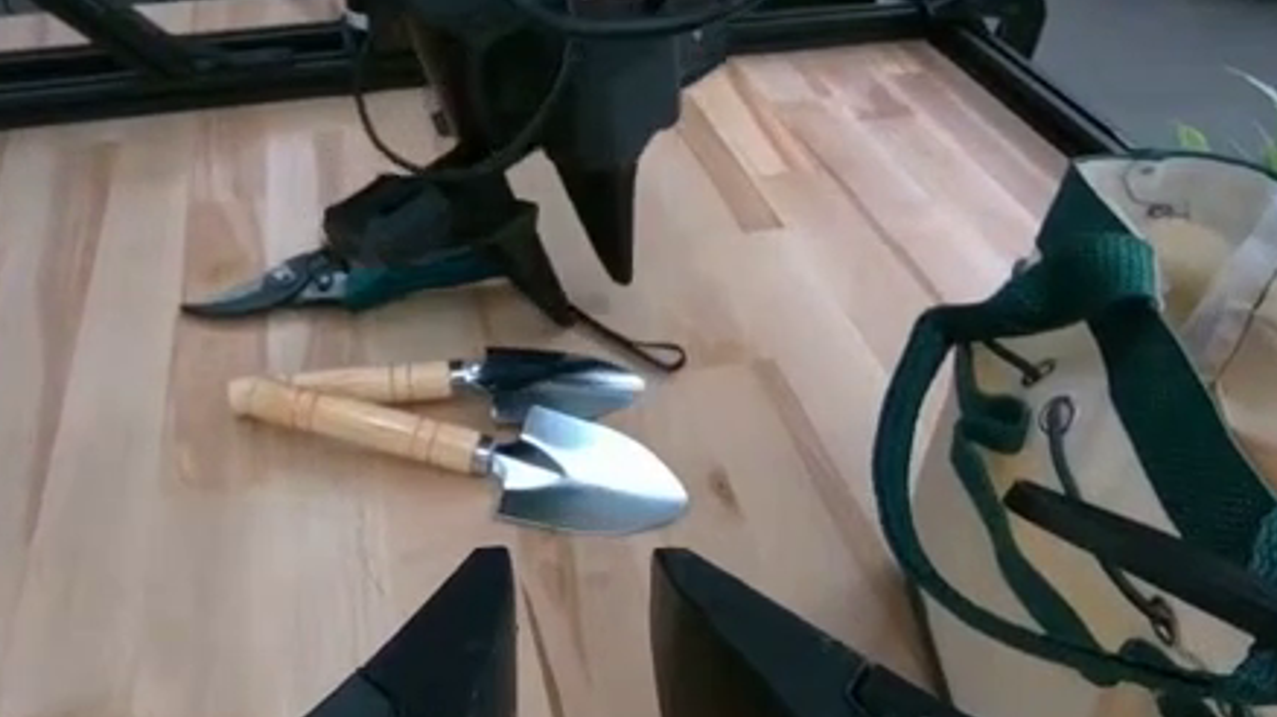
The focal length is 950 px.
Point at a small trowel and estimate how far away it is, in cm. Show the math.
Position in the image: (590, 485)
Edges: (228, 389), (686, 503)
Apparent span = √((686 - 228)² + (503 - 389)²) = 472 px
True span ≈ 18.8 cm
Depth = focal length × true span / apparent span = 950 × 18.8 / 472 = 37.8 cm
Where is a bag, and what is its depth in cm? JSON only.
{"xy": [1167, 418], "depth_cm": 18.5}
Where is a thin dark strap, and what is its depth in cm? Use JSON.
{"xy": [663, 354], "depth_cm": 41.7}
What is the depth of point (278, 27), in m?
0.627
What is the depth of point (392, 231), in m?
0.371
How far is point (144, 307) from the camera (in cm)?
45.0
